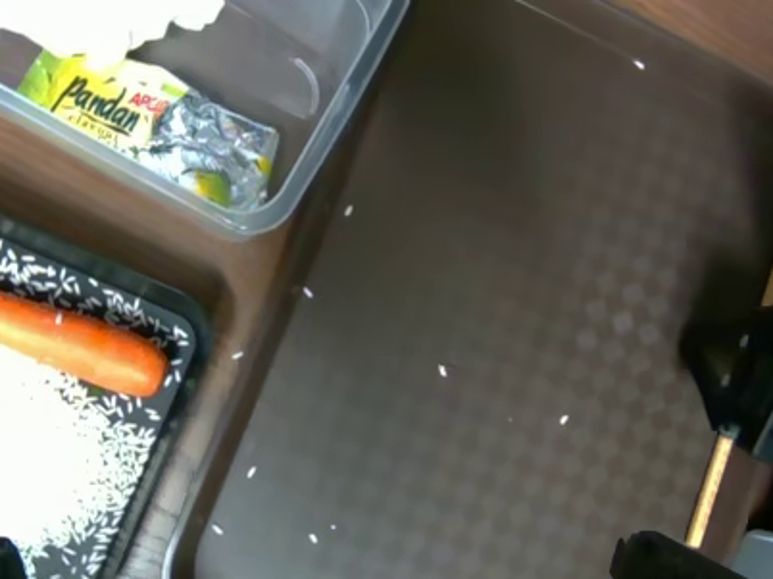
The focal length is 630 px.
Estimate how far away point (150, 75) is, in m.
0.309
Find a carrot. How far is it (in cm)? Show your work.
Location: (93, 349)
Edges: (16, 348), (34, 303)
Apparent size = √((34 − 16)² + (348 − 303)²) = 48 px
Physical size ≈ 2.3 cm
Depth = focal length × physical size ÷ apparent size = 630 × 2.3 ÷ 48 = 30.2 cm
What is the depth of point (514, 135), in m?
0.353
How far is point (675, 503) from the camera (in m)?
0.363
